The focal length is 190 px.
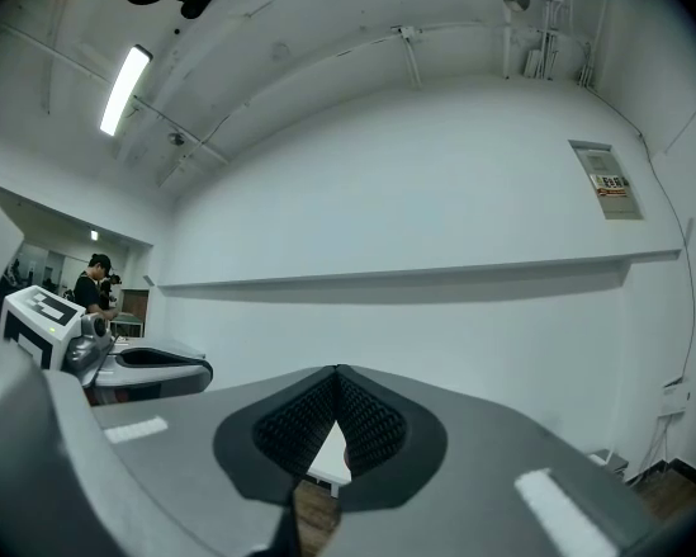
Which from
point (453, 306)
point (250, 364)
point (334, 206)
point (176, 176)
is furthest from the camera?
point (176, 176)

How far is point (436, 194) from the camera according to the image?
881 millimetres

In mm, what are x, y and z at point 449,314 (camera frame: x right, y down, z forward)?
(513, 180, 903)

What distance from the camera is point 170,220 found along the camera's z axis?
2487mm

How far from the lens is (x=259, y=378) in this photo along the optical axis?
1.295 metres

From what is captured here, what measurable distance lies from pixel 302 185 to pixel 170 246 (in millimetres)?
2559

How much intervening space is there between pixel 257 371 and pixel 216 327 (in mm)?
713

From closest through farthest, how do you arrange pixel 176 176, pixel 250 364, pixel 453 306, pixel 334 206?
1. pixel 453 306
2. pixel 334 206
3. pixel 250 364
4. pixel 176 176

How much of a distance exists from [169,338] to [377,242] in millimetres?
3145

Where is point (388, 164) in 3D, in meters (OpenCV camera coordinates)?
(0.246, -0.678, 1.029)

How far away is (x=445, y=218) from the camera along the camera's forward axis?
2.759ft

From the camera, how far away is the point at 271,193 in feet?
4.591

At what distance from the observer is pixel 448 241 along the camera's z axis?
2.681 feet

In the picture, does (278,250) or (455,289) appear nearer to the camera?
(455,289)

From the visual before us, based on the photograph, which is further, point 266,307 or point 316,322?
point 266,307

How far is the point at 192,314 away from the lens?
1873mm

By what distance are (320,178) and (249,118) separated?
3.936 ft

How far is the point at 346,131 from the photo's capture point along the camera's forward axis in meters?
1.232

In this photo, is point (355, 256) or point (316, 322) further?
point (316, 322)

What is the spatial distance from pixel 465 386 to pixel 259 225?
168.4cm

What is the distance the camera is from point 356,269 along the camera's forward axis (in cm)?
96.9

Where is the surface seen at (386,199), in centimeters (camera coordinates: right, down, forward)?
(20.9, -42.6, 98.7)

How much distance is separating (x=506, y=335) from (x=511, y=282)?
26.4 cm
